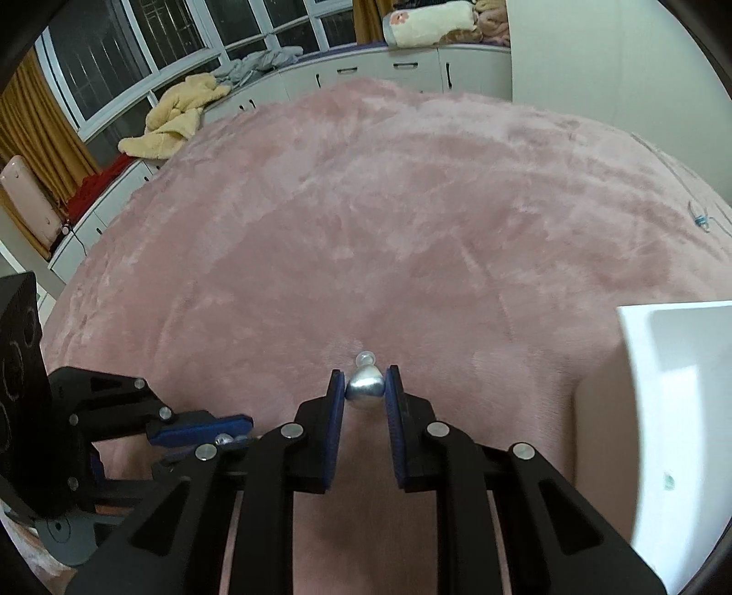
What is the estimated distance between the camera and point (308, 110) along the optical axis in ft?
1.193

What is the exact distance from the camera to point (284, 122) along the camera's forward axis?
0.350 metres

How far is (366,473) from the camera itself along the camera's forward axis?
0.485 feet

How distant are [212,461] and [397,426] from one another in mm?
59

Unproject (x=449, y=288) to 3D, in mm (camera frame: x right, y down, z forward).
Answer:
(61, -11, 200)

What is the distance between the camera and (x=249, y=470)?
60 mm

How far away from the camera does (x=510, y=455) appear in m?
0.065

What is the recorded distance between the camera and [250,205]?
291 millimetres

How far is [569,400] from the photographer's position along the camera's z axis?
141mm

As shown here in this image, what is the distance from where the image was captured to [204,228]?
0.859 feet

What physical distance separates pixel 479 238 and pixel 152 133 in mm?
1566

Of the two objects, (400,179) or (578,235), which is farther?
(400,179)

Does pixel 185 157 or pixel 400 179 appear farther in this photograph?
pixel 185 157

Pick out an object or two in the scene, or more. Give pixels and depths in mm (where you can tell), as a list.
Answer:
- silver drop earring (365, 388): 118 mm
- small blue-and-silver trinket (700, 218)
- yellow towel (178, 118): 960 mm
- white box (677, 411)
- pink blanket (412, 220): 240 mm

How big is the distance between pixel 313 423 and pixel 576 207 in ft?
0.965

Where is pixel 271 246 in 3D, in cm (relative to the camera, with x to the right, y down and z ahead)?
(-8.6, -5.2, 24.4)

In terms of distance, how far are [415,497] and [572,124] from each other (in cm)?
55.5

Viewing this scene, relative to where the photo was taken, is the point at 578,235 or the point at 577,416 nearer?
the point at 577,416
